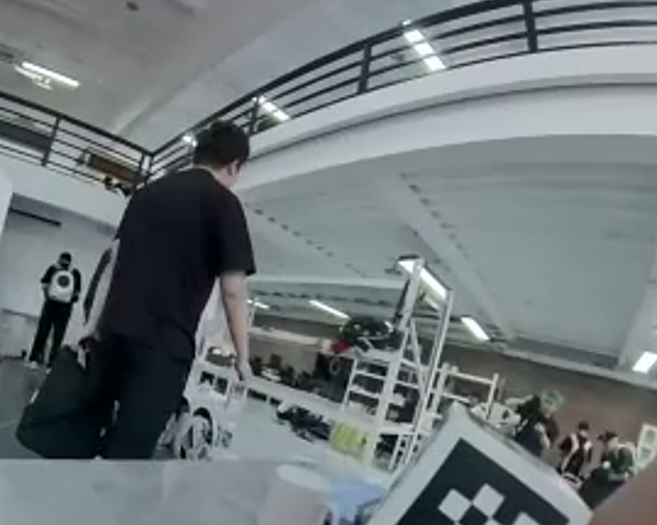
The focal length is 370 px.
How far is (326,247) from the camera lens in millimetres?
5328

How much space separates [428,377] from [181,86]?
18.902ft

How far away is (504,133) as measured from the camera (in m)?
2.118

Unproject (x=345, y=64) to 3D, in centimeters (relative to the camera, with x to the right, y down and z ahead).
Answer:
(23.1, -186.2, 361.5)

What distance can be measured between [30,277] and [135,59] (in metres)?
4.512

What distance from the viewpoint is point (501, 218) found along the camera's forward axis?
3416 mm

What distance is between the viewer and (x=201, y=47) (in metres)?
5.574

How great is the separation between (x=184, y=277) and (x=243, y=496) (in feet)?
2.824

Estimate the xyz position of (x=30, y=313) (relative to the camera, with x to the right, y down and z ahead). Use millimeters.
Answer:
(-4421, 502, 4380)

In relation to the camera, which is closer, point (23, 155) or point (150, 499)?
point (150, 499)

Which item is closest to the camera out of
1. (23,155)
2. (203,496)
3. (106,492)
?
(106,492)

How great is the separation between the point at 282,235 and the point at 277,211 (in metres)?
0.549

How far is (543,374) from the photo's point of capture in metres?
5.646

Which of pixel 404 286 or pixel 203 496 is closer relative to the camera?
pixel 203 496

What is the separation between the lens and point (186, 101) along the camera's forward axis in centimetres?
676.0

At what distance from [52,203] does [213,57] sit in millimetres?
3158

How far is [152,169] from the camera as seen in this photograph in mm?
5539

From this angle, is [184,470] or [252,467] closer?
[184,470]

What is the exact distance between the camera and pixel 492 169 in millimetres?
2818

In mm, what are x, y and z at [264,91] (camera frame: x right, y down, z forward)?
(-581, -1838, 3998)

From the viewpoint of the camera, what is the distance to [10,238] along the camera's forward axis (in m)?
4.263

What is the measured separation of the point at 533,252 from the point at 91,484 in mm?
4171

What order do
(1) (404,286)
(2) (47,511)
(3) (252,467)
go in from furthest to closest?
(1) (404,286) > (3) (252,467) > (2) (47,511)
